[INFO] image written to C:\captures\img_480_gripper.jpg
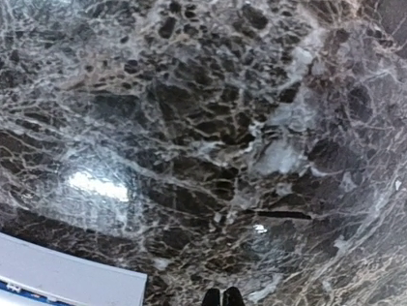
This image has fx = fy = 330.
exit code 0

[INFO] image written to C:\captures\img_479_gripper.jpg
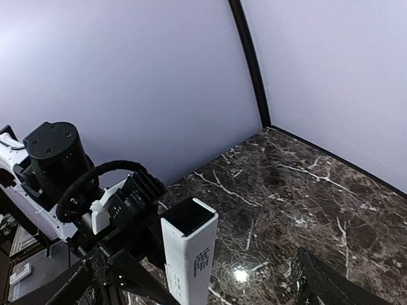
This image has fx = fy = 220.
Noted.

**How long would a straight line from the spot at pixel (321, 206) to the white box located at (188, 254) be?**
18.6 in

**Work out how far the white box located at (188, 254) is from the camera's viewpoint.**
4.9 in

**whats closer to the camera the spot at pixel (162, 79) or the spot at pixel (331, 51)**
the spot at pixel (331, 51)

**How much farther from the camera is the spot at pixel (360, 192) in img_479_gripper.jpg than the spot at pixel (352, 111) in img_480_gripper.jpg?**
14.1 in

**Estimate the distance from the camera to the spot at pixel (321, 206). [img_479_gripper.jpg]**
18.5 in

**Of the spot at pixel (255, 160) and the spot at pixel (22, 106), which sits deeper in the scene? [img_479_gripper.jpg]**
the spot at pixel (255, 160)

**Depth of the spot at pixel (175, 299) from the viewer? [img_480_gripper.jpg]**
4.4 in

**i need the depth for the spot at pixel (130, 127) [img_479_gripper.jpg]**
25.8 in

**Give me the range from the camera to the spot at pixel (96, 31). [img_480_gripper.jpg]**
3.2 in

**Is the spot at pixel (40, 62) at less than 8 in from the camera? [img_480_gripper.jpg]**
yes

